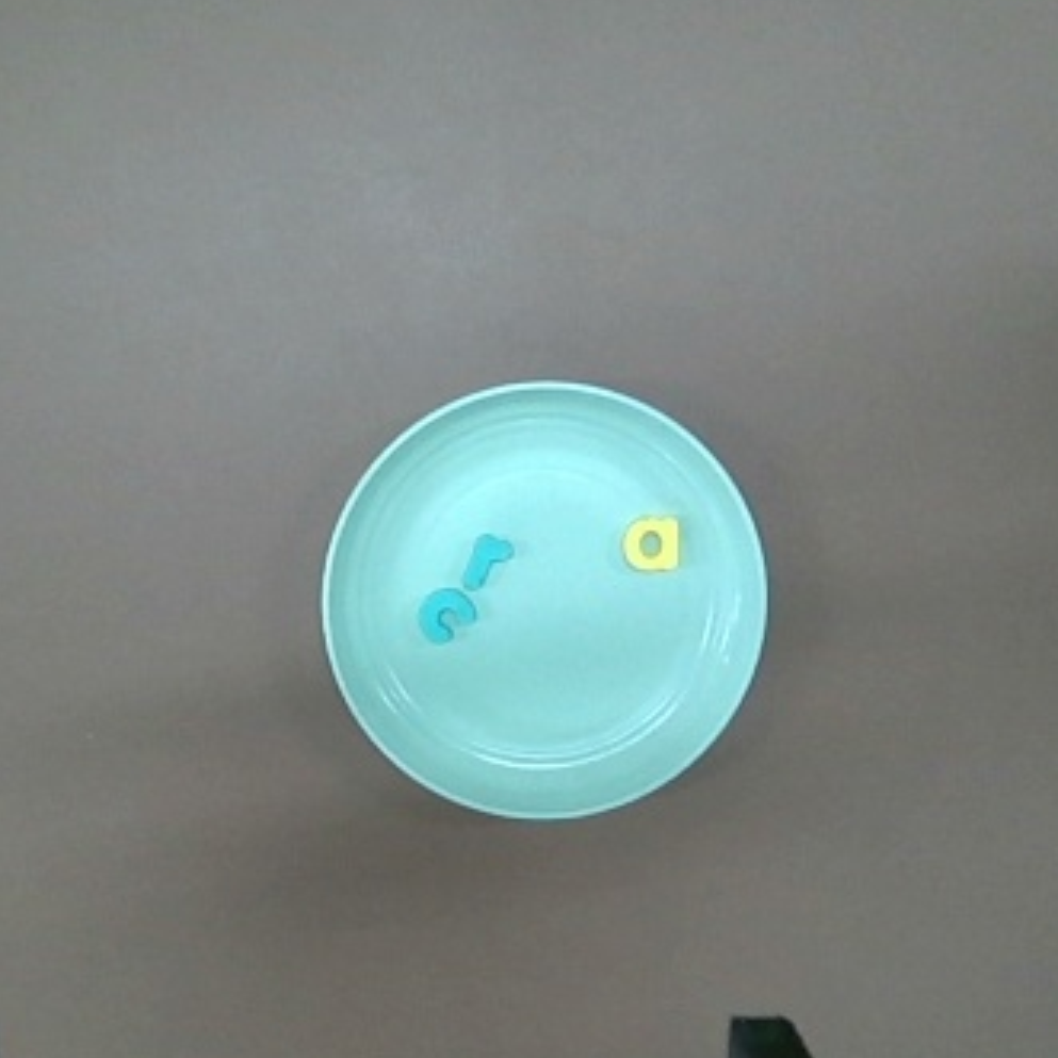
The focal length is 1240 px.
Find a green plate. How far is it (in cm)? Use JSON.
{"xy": [538, 650], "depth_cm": 57.3}
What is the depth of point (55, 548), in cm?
57.1
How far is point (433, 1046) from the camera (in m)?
0.606
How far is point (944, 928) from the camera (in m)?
0.599
